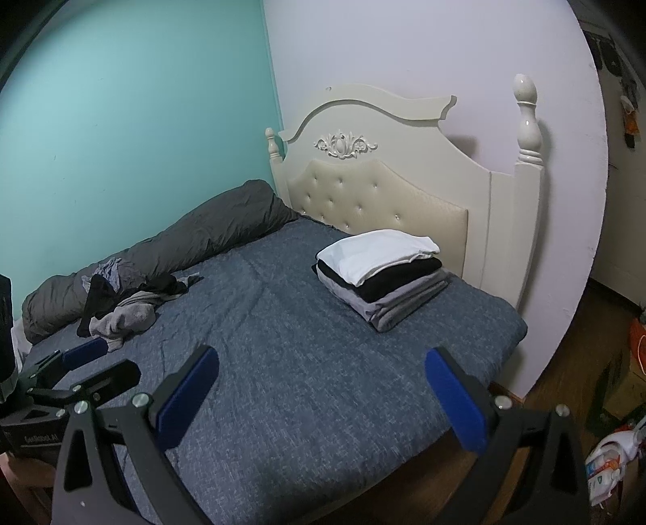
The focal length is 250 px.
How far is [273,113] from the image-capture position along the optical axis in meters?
1.447

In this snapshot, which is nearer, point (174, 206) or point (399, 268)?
point (399, 268)

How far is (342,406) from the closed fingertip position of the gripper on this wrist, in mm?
415

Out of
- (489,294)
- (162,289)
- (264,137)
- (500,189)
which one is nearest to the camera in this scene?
(500,189)

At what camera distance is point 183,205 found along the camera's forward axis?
138.5 centimetres

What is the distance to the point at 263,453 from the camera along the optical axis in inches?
15.42

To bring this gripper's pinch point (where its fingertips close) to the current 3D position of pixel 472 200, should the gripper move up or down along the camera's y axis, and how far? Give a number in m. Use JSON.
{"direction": "up", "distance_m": 0.254}

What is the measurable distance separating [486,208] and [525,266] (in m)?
0.199

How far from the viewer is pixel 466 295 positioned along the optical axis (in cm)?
64.6

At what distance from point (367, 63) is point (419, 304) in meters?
0.971

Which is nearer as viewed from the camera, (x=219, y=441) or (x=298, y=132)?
(x=219, y=441)

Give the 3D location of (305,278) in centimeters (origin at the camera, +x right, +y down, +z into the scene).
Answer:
(-6.4, 1.5, 94.0)

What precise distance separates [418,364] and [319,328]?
0.301 metres

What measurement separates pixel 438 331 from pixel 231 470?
22.84 inches

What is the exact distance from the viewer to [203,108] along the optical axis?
3.835 feet

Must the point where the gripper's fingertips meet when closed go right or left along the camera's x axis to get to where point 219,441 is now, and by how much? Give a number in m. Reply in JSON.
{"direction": "left", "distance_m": 0.224}

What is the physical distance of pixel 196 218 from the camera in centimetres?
130.4

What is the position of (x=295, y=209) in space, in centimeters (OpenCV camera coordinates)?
(-17.3, -42.8, 158.3)

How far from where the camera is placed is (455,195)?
2.119ft

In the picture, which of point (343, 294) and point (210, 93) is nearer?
point (343, 294)

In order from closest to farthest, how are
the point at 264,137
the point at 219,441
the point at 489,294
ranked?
1. the point at 219,441
2. the point at 489,294
3. the point at 264,137

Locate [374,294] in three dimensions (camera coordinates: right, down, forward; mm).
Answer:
(131, 47, 603)

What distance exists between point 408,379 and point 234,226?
1.178 metres

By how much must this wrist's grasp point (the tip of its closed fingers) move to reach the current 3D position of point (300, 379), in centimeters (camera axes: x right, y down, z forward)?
(-5.2, 21.3, 42.6)

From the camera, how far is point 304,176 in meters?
1.315

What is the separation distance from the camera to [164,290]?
993 millimetres

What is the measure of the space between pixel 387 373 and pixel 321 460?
24.1 cm
